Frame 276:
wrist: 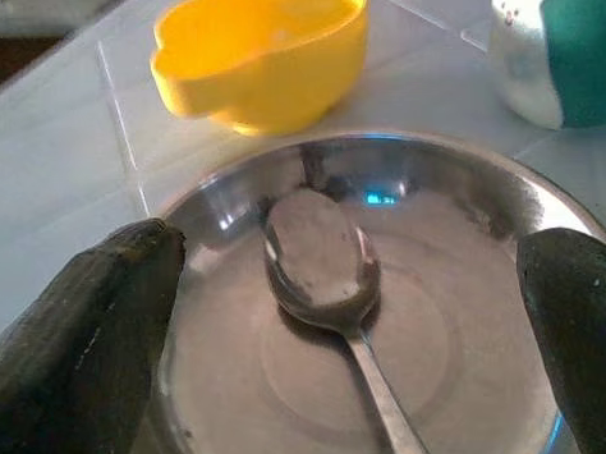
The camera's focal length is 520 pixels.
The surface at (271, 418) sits 16 cm from the camera.
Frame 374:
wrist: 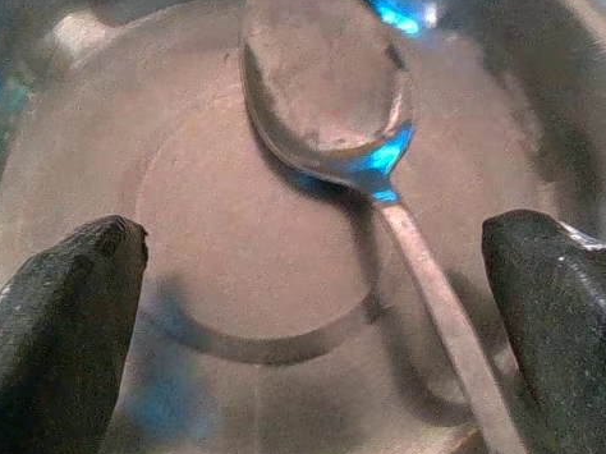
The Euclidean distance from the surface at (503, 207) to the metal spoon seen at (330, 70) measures 5 cm.
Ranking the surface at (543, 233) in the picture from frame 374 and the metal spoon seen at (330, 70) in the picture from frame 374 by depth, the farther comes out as the metal spoon seen at (330, 70) in the picture from frame 374.
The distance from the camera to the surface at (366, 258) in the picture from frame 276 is 19 cm.
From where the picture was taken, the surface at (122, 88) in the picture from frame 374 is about 14 cm away.
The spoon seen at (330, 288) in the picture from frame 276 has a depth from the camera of 18 cm.
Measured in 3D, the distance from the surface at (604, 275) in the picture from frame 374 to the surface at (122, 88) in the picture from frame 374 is 12 cm.
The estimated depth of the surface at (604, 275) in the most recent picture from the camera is 7 cm.
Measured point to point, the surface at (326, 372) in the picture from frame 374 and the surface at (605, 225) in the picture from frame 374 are 7 cm apart.
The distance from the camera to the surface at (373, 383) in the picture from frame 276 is 16 cm.
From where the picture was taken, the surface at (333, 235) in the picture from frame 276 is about 20 cm away.
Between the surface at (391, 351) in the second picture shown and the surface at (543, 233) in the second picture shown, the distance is 4 cm.
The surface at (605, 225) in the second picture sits 11 cm from the camera.
